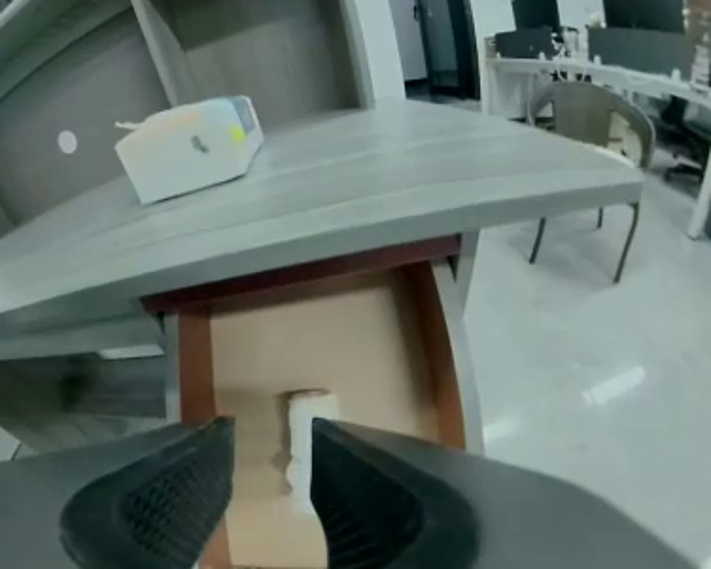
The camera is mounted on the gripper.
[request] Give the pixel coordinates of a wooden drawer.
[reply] 386,344
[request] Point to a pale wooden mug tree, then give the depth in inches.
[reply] can't see any pale wooden mug tree
